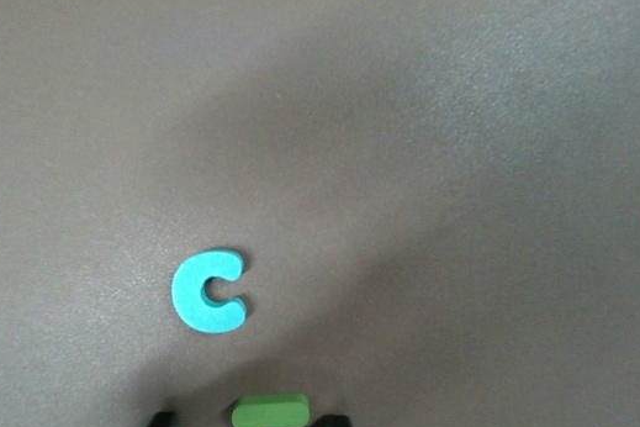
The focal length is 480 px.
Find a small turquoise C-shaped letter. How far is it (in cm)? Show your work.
Position in the image: (207, 315)
Edges: (206, 251), (210, 332)
Size in the image = √((210 - 206)² + (332 - 251)²) = 81 px
Actual size ≈ 2.4 cm
Distance = focal length · actual size / size in the image = 480 · 2.4 / 81 = 14.2 cm
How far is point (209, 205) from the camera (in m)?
0.15
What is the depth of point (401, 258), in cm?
14.8
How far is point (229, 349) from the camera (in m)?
0.15
